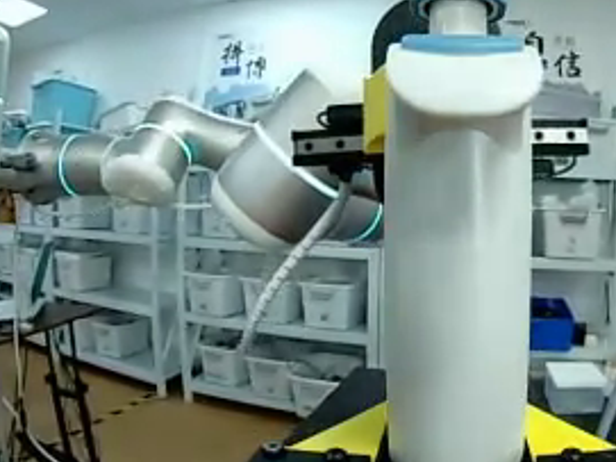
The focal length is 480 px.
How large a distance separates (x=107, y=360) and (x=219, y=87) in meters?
1.981

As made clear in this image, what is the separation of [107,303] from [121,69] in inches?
74.30

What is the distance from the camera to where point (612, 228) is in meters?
2.150

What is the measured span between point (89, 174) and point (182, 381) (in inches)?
96.94

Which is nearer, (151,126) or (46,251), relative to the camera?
(151,126)

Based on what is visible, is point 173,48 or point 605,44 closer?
point 605,44

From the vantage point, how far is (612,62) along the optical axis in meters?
2.242

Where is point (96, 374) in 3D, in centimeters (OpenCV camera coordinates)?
(-156.1, 96.1, 307.1)

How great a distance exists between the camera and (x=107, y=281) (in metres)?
3.396

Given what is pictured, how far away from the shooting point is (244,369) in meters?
2.661

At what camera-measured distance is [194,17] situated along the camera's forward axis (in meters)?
3.351

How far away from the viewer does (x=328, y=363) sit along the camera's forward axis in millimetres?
2538

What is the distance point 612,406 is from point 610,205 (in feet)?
6.598

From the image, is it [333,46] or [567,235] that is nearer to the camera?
[567,235]

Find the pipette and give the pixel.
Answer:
(460, 319)

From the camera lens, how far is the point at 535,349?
1.897 m

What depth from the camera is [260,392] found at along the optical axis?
8.341 ft

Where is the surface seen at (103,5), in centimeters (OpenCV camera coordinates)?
(-175.3, -170.2, 327.9)
